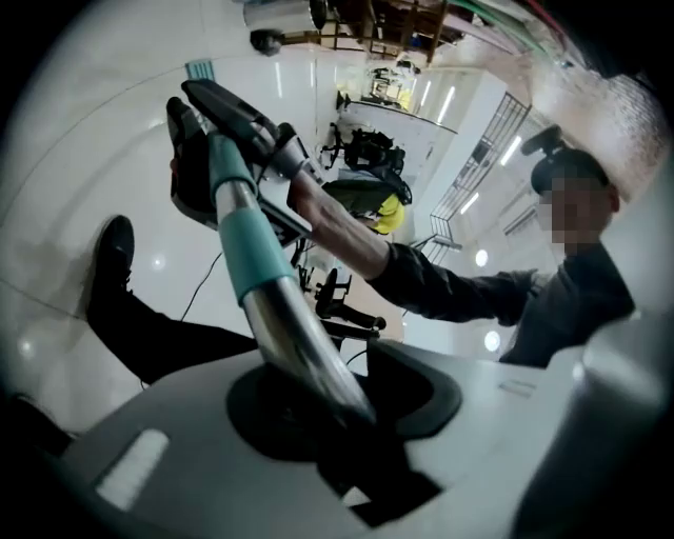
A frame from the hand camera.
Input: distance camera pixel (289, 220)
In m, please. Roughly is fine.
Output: 0.14 m.
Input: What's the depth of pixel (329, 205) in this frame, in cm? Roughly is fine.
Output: 18 cm, roughly.
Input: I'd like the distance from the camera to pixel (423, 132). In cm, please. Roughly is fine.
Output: Roughly 224 cm from the viewpoint.
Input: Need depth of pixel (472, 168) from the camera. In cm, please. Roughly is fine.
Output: Its depth is about 305 cm.
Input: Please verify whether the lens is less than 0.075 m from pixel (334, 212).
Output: no
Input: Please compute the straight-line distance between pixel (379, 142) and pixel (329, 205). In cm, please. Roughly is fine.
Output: roughly 234 cm
